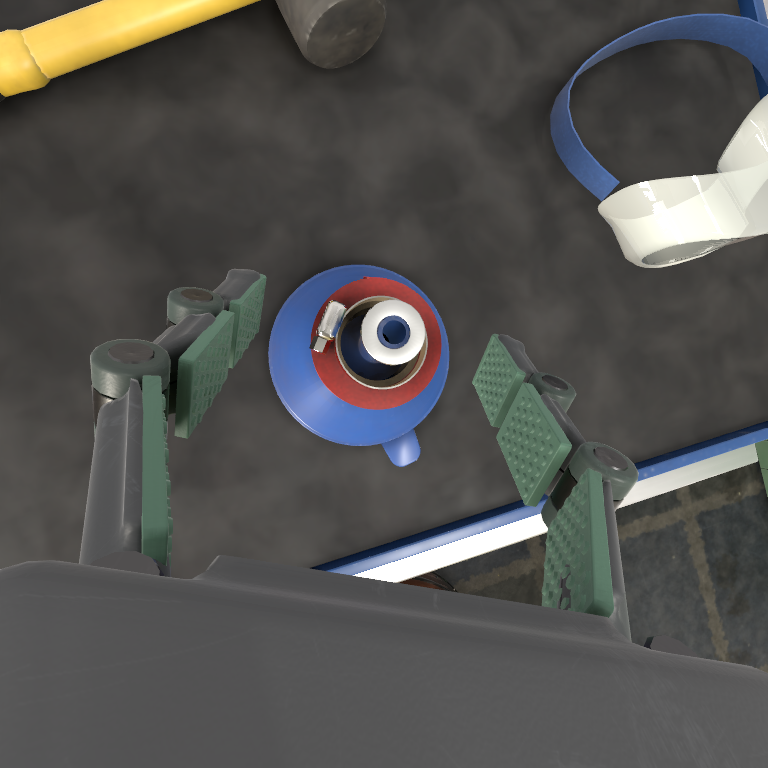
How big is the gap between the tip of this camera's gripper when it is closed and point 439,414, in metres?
0.139

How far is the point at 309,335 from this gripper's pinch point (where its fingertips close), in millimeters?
88

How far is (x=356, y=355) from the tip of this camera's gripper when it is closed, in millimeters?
52

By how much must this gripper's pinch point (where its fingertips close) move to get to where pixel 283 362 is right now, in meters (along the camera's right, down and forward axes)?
(-0.057, 0.001, 0.096)

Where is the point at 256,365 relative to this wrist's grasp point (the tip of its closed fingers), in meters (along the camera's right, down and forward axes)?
(-0.077, 0.002, 0.111)

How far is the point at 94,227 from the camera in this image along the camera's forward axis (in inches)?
10.53

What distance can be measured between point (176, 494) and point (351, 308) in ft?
0.550

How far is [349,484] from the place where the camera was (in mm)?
289

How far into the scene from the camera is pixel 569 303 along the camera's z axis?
0.313m

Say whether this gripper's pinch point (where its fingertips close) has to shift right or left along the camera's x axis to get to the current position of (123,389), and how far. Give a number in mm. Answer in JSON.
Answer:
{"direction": "left", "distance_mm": 54}

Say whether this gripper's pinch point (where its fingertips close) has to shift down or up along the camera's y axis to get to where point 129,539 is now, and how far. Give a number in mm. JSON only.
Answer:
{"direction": "down", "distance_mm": 37}

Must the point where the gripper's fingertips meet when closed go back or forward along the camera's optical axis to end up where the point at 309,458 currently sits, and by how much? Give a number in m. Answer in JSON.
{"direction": "forward", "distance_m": 0.116}

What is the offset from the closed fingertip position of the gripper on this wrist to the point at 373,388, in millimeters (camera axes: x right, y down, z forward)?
(-2, 15, 32)

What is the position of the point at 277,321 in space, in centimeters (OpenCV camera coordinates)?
(-6.5, -3.8, 27.5)

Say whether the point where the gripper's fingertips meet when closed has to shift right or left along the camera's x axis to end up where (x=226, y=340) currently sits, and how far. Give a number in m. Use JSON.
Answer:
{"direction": "left", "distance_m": 0.043}

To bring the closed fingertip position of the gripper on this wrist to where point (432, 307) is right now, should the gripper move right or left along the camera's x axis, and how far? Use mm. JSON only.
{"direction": "right", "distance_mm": 34}

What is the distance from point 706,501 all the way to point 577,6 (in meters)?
1.548

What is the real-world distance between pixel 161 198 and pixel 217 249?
0.145 feet

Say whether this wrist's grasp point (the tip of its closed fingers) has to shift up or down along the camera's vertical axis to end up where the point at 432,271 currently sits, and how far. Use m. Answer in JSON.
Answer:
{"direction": "up", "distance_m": 0.062}

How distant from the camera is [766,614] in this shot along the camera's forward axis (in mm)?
1447
